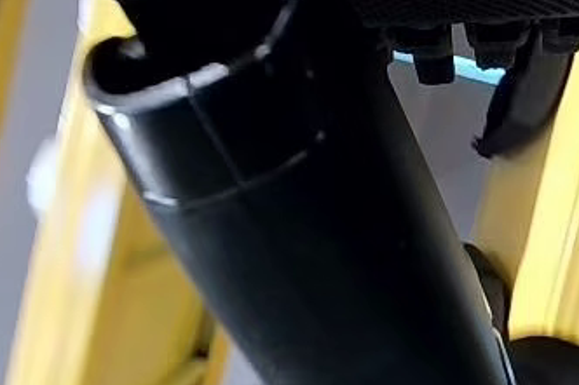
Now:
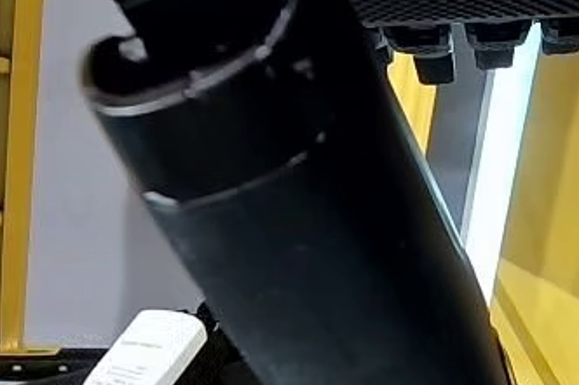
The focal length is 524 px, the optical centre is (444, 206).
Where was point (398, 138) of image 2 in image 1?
on the gripper
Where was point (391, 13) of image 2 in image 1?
on the gripper
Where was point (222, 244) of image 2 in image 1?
on the gripper
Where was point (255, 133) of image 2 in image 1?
on the gripper
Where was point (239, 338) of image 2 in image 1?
on the gripper
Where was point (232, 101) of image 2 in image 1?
on the gripper
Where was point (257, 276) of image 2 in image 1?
on the gripper
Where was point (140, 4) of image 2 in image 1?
on the gripper
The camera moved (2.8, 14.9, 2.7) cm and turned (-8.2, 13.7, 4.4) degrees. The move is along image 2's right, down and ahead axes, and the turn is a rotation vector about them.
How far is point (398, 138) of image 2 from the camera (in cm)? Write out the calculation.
Match in image 1: it moves with the camera, so can't triangulate
Estimated depth: about 7.4 cm
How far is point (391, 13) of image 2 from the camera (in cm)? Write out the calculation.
Match in image 1: it moves with the camera, so can't triangulate
Estimated depth: about 8.5 cm
